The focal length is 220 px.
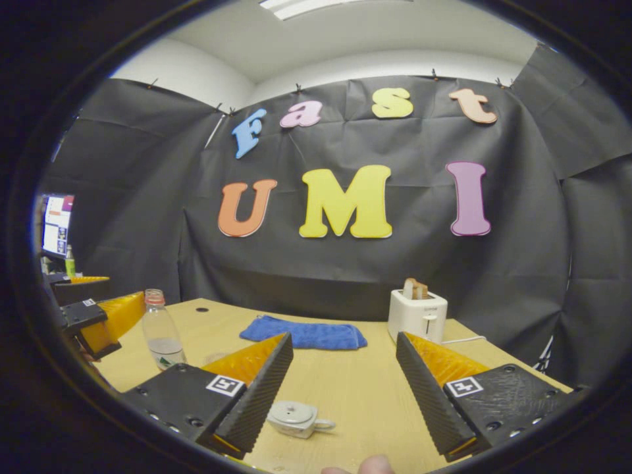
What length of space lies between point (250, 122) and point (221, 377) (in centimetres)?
143.9

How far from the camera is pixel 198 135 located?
1.120 meters

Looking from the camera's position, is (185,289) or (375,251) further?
(185,289)

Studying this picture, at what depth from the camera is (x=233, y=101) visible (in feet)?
4.549

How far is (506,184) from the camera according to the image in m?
0.499

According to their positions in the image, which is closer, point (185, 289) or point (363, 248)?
point (363, 248)

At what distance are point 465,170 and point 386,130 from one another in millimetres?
398

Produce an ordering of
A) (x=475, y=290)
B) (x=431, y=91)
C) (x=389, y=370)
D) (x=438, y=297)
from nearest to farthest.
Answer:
(x=389, y=370)
(x=438, y=297)
(x=475, y=290)
(x=431, y=91)

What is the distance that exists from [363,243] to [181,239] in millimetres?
973

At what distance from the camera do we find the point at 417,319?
422 mm

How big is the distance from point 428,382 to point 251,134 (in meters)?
1.357

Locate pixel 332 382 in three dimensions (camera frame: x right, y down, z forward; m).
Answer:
(0.018, 0.329, 0.326)

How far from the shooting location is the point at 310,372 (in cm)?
36.3

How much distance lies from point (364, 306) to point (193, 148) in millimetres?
1425

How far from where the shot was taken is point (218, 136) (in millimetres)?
1193

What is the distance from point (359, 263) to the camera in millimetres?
718

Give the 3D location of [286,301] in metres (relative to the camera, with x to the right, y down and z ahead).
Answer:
(-0.126, 0.291, 0.798)

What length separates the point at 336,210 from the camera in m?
0.784

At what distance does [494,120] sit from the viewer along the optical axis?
528 mm

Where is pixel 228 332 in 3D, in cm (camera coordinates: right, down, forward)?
(-28.3, 32.6, 55.0)

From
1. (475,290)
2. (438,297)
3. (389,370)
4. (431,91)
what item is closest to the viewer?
(389,370)

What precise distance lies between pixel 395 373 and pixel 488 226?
589mm

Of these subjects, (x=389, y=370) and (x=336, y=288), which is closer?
(x=389, y=370)
